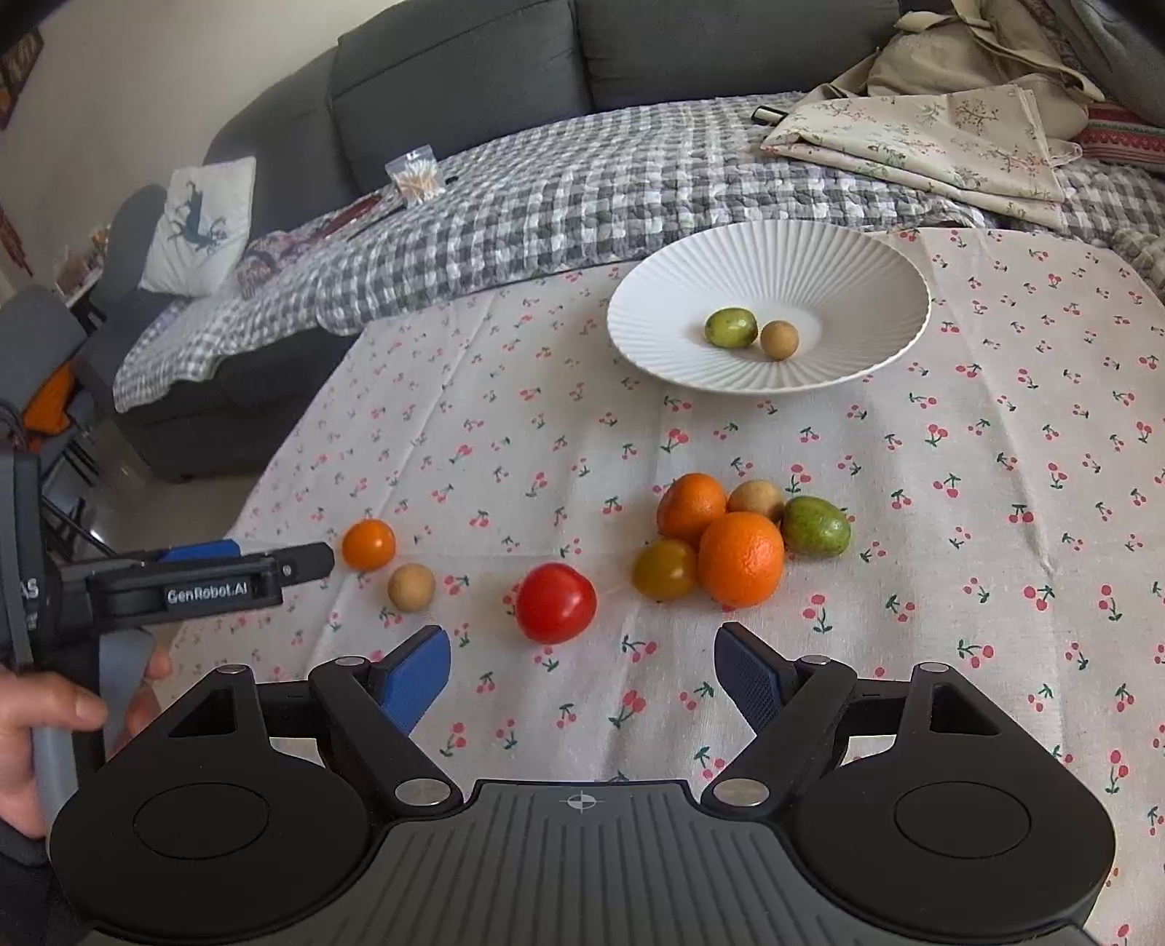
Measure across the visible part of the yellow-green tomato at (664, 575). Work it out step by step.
Physical size ≈ 2.8 cm
Edge pixels: (664, 538), (664, 600)
Size in pixels = 600 - 538 = 62 px
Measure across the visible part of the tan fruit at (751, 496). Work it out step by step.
Physical size ≈ 2.5 cm
Edge pixels: (732, 493), (784, 503)
Size in pixels = √((784 - 732)² + (503 - 493)²) = 53 px
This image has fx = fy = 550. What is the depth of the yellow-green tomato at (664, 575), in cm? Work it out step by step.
Distance from the camera = focal length · physical size / size in pixels = 550 · 2.8 / 62 = 24.8 cm
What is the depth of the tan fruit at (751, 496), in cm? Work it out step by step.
Distance from the camera = focal length · physical size / size in pixels = 550 · 2.5 / 53 = 25.9 cm
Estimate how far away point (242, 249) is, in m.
1.046
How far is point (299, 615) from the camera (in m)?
0.328
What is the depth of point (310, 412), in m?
0.500
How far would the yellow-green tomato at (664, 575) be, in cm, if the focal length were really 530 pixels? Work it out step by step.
Distance from the camera = focal length · physical size / size in pixels = 530 · 2.8 / 62 = 23.9 cm
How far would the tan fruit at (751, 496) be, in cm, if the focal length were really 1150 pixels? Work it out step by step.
Distance from the camera = focal length · physical size / size in pixels = 1150 · 2.5 / 53 = 54.2 cm
